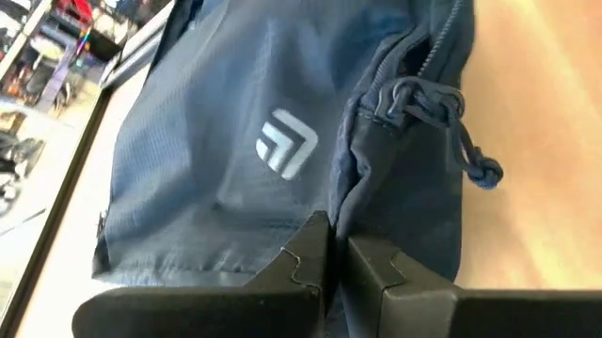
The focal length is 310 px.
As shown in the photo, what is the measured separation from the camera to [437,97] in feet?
0.35

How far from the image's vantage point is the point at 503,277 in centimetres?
14.4

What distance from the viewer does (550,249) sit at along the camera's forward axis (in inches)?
5.45

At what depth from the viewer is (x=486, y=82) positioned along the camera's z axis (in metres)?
0.19

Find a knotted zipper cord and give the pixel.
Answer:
(451, 122)

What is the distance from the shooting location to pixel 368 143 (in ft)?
0.33

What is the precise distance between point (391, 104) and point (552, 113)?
116mm

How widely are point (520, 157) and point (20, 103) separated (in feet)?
12.86

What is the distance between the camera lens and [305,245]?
7.6cm

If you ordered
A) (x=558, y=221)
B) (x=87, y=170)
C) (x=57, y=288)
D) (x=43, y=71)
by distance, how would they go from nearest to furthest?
(x=558, y=221) < (x=57, y=288) < (x=87, y=170) < (x=43, y=71)

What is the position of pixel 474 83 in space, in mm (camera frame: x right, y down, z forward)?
(109, -57, 193)

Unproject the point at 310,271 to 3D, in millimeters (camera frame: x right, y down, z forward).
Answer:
(1, 20, 62)

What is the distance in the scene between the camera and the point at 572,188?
14.3 centimetres

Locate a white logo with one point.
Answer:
[286,145]

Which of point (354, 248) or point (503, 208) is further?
point (503, 208)

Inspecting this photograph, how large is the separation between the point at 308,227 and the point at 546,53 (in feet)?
0.60

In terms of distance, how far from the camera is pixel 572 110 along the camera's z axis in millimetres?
155

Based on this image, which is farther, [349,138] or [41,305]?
[41,305]

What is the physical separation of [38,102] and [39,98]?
4.7 centimetres
